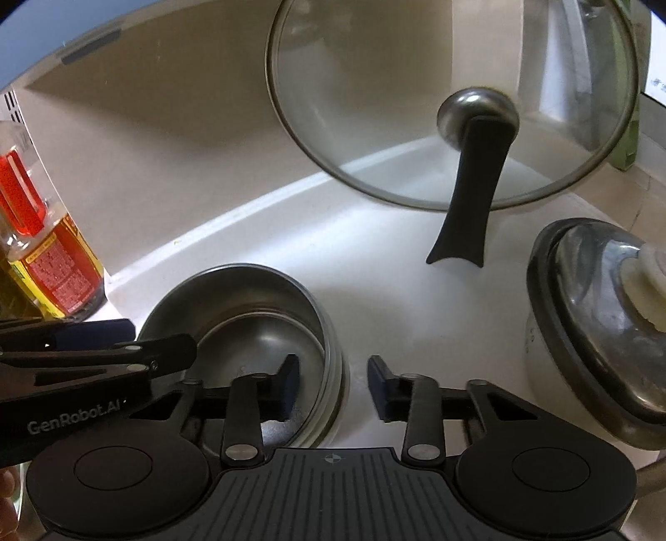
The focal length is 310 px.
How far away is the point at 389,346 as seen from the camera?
0.804 ft

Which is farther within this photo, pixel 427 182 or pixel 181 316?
pixel 427 182

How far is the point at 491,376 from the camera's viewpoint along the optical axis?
0.21 metres

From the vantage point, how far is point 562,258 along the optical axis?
6.51 inches

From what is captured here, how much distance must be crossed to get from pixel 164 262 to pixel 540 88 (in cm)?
50.4

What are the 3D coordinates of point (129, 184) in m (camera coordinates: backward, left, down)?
(-0.213, 0.170, -0.087)

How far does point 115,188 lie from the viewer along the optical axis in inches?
8.14

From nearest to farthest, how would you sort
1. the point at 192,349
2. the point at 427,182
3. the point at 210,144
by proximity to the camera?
the point at 192,349 → the point at 210,144 → the point at 427,182

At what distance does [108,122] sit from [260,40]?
0.14 metres

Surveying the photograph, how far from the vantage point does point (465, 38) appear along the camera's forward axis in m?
0.27

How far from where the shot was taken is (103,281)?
11.95 inches

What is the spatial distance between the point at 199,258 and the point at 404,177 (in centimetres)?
26.1

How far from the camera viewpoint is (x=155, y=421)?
0.06 m

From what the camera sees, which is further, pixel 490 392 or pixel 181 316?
pixel 181 316

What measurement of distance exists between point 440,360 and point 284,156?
23.6cm

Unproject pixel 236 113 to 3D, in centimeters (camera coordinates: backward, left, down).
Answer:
(-23.1, 8.2, -15.1)

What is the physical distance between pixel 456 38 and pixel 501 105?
0.768 feet

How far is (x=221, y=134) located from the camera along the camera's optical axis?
0.775 feet

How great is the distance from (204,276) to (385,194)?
0.25 metres

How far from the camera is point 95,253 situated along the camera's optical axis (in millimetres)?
227

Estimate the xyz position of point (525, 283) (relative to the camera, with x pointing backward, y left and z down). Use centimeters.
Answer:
(-27.1, -19.6, -0.5)

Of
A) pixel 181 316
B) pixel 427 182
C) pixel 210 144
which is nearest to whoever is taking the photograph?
pixel 181 316

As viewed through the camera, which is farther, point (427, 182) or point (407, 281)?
point (427, 182)
